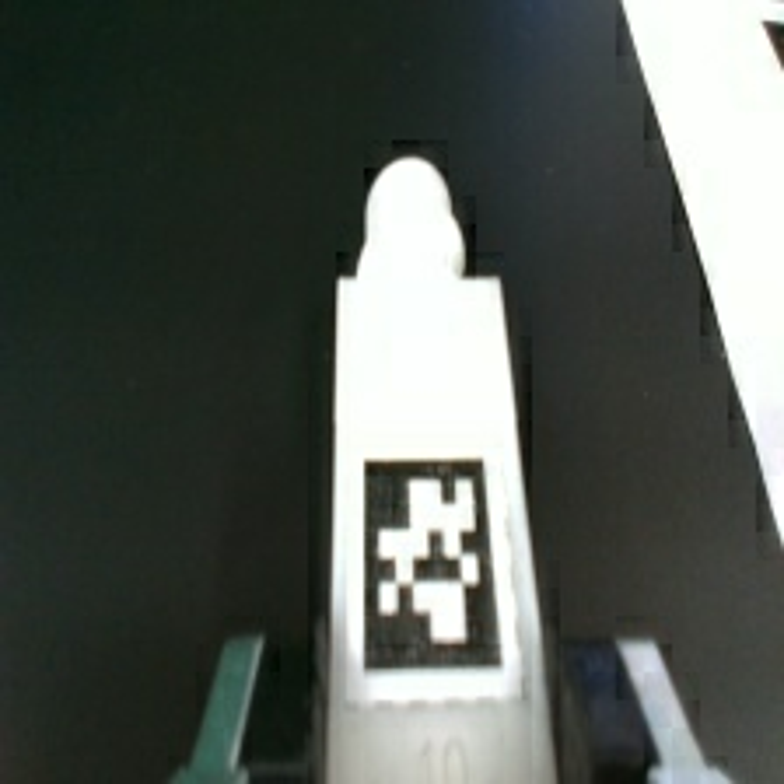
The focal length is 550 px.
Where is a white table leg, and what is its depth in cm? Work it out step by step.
Position in the image: (428, 456)
Endpoints: (334, 470), (519, 470)
Apparent size = 519 − 334 = 185 px
Physical size ≈ 3.0 cm
Depth = focal length × physical size / apparent size = 550 × 3.0 / 185 = 8.9 cm
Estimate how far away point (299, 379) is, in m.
0.132
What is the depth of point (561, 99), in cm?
17.8
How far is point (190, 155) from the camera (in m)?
0.157
